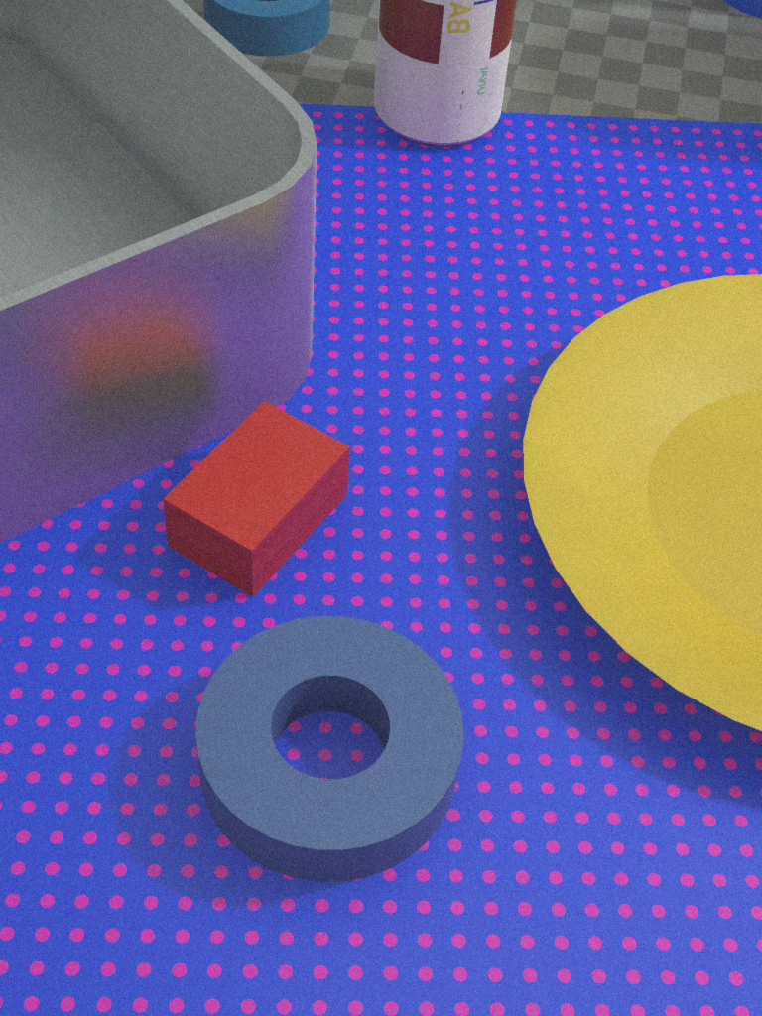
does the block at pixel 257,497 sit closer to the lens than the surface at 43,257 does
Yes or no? yes
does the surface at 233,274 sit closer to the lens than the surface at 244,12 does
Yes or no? yes
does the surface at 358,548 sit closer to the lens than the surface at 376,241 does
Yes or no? yes
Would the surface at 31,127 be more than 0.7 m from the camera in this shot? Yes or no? no
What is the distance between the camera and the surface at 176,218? 0.530 m
